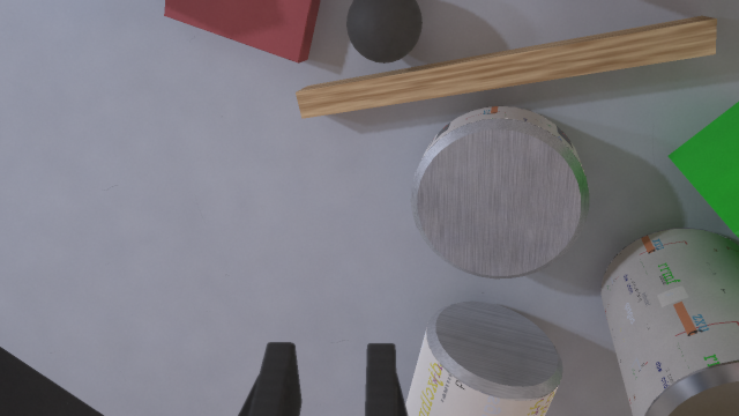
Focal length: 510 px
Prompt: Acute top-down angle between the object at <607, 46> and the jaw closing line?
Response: roughly 11°

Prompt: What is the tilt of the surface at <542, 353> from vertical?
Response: roughly 0°

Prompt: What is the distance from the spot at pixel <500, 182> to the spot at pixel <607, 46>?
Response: roughly 3 in

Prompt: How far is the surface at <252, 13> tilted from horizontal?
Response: roughly 0°

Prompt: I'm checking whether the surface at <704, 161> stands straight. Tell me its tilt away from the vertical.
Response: roughly 0°

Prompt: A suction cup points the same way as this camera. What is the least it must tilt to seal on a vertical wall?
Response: roughly 62°

